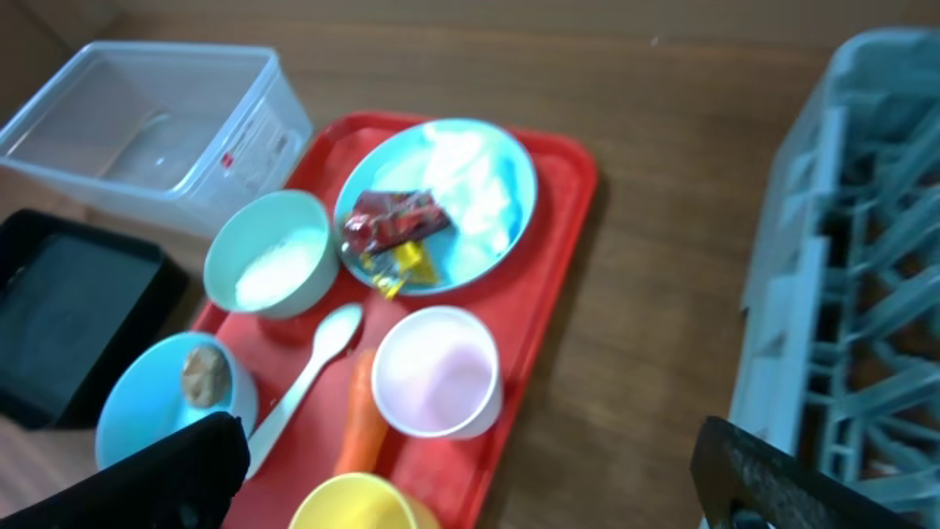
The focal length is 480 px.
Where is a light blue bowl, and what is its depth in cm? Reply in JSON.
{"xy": [149, 410], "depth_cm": 39.0}
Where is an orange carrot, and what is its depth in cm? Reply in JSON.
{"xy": [367, 426], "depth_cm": 32.9}
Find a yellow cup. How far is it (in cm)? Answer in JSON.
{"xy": [357, 501], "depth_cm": 27.6}
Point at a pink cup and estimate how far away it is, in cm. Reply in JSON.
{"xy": [435, 369], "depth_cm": 34.9}
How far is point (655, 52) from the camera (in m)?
0.473
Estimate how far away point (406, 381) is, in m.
0.323
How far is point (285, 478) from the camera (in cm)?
35.5
